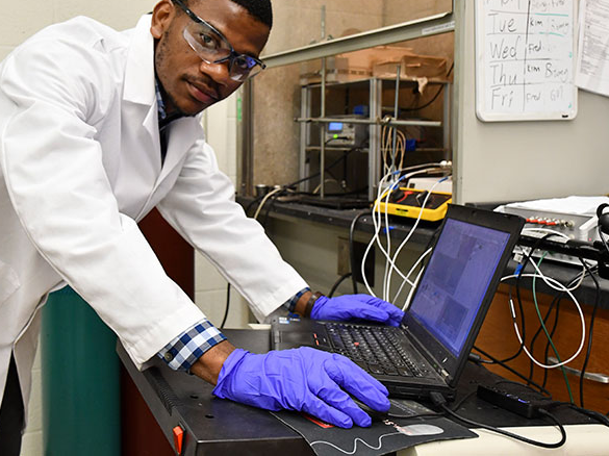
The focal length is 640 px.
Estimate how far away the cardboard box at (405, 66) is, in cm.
195.1
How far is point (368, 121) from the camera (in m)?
1.705
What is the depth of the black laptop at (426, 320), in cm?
89.8
